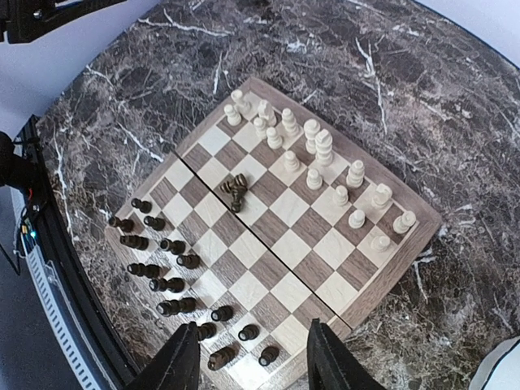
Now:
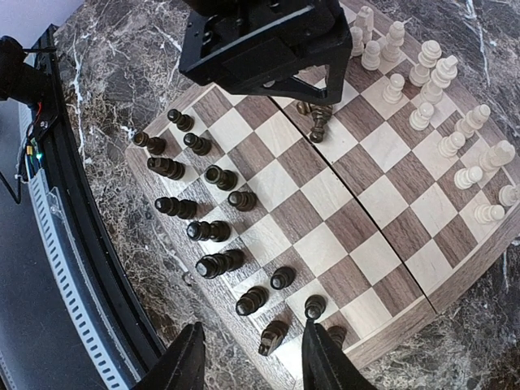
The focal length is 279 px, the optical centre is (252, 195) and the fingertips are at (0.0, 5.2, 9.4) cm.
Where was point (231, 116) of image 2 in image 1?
[177, 199]
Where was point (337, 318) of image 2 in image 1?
[269, 340]
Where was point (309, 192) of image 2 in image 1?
[235, 249]
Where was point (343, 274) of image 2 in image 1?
[267, 306]
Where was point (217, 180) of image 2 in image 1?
[168, 248]
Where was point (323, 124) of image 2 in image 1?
[239, 199]
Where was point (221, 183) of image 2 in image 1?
[172, 250]
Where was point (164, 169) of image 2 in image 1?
[132, 243]
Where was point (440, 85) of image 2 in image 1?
[322, 152]
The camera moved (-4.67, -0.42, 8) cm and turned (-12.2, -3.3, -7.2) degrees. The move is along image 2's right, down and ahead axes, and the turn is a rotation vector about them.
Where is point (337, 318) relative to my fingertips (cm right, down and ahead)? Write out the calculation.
Match in image 1: (269, 340)
Lens distortion: too large to triangulate
Estimated depth ≈ 18.8 cm
Right of the camera ≈ 6.3 cm
Down from the camera ≈ 9.1 cm
From the fingertips = (right, down, depth) - fingertips = (6.3, 9.1, 18.8) - (0.0, 5.2, 9.4) = (6.3, 3.9, 9.4) cm
Is that point where the fingertips would close? no
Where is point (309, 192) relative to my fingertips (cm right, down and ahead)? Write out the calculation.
Match in image 1: (235, 249)
Lens distortion: small
With the camera's turn undone = (235, 249) rotated by (12.2, 3.3, 7.2) degrees = (248, 188)
Disparity in x = 248 - 309 = -61 px
Pixels from centre = 248 - 252 = -4 px
Depth = (focal length × move right - pixels from centre × move ahead) / disparity = (279 × (-4.67) - (-4) × 8) / (-61) = (-1302.93 - (-32)) / (-61) = -1270.93 / (-61) = 20.8 cm
Right of the camera = (x - centre x) × depth / focal length = (309 - 252) × 20.8 / 279 = 4.2 cm
Down from the camera = (y - centre y) × depth / focal length = (192 - 195) × 20.8 / 279 = -0.2 cm
From the fingertips = (right, down, depth) - fingertips = (4.2, -0.2, 20.8) - (0.0, 5.2, 9.4) = (4.2, -5.4, 11.4) cm
Is that point where the fingertips would close? no
